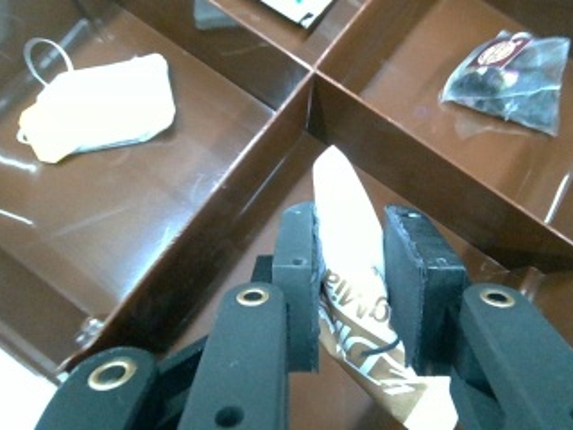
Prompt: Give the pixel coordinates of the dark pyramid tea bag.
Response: column 511, row 79

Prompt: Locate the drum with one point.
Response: Drum not visible

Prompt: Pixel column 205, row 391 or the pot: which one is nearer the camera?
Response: Not in view

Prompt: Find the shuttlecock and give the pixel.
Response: Shuttlecock not found

